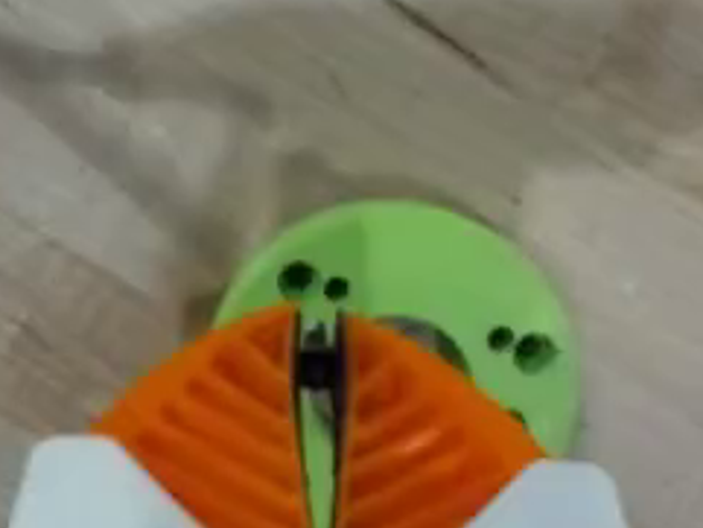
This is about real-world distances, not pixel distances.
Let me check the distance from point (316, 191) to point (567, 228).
Approximately 64 millimeters
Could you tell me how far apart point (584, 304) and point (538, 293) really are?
Approximately 27 millimeters
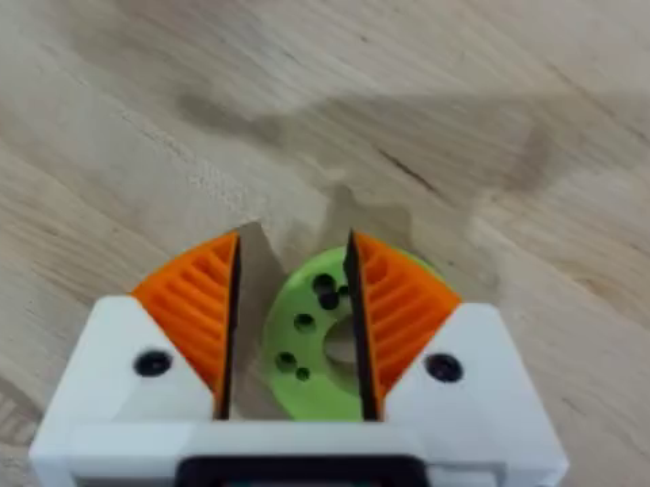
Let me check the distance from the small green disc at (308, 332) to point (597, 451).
Approximately 146 millimeters
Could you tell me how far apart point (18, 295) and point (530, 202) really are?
Approximately 243 millimeters
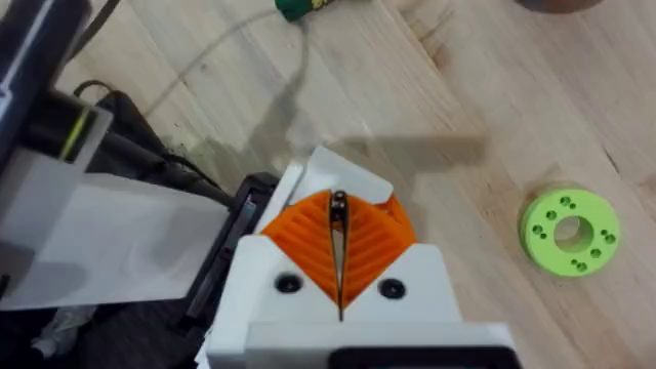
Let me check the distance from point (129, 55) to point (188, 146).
Approximately 116 millimeters
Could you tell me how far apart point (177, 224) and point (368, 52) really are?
Approximately 277 millimeters
